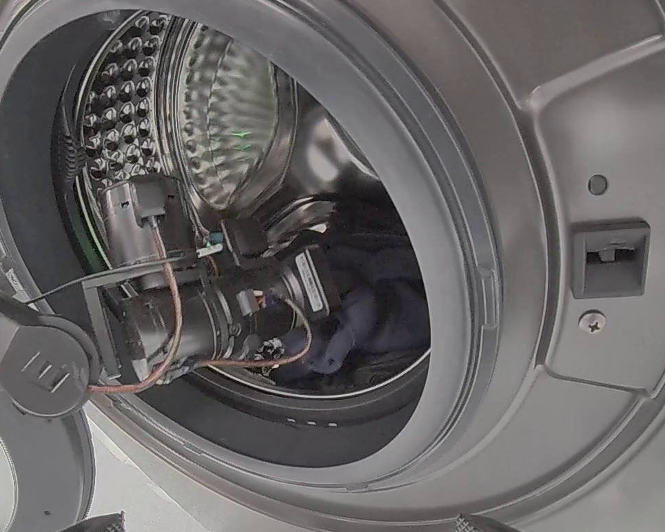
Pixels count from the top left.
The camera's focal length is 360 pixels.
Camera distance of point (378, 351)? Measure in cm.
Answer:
Approx. 28.8 centimetres
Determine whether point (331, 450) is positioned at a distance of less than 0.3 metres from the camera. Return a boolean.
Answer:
True
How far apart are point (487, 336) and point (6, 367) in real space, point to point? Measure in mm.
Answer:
Approx. 224 millimetres
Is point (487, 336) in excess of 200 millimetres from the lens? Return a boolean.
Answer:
False
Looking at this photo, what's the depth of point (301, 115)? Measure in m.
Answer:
Approx. 0.382 metres
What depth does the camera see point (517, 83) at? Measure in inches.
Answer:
Approx. 3.2 inches
